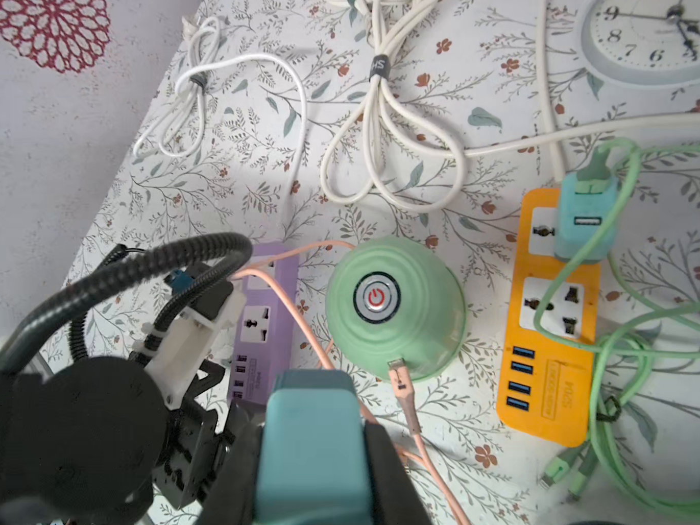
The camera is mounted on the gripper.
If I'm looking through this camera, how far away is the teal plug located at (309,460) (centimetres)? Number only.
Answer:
7.8
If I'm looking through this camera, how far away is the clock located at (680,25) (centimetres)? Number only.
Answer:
24.2
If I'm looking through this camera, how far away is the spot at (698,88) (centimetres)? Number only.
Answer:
27.7
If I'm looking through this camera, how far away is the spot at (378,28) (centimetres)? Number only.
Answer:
36.0
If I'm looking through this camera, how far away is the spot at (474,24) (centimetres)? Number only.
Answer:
36.4
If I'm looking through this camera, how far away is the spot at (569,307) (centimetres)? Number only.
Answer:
24.5
